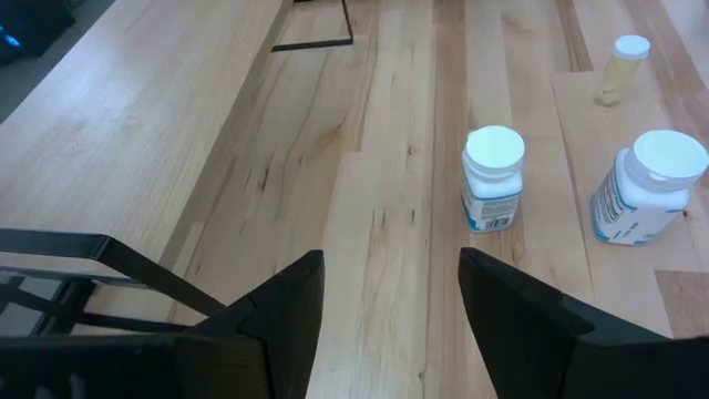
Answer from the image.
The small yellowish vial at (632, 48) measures 2.6 centimetres across.
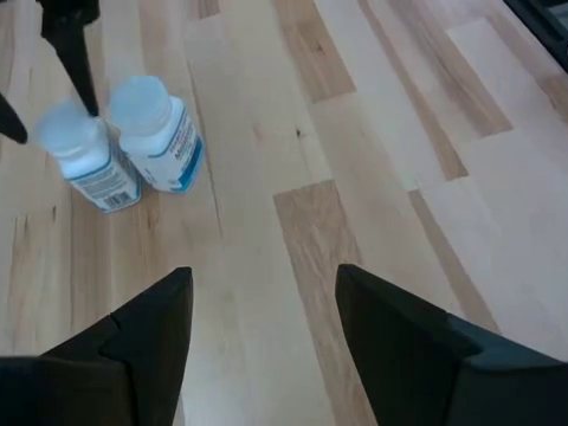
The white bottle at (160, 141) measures 5.2 centimetres across.
